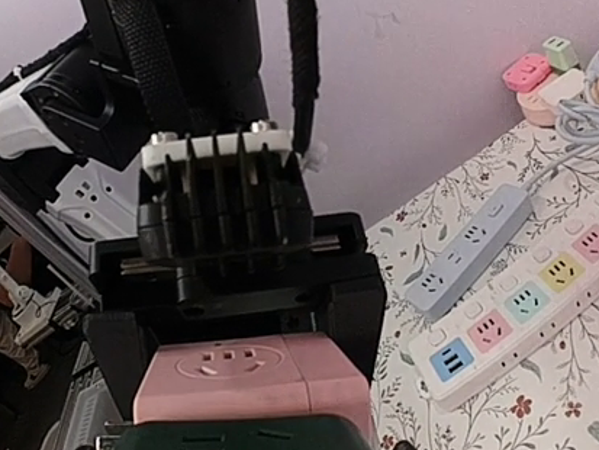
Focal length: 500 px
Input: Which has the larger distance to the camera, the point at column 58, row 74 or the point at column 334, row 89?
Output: point at column 334, row 89
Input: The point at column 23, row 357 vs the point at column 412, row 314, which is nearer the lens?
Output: point at column 412, row 314
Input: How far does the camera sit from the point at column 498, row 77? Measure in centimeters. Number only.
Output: 64.1
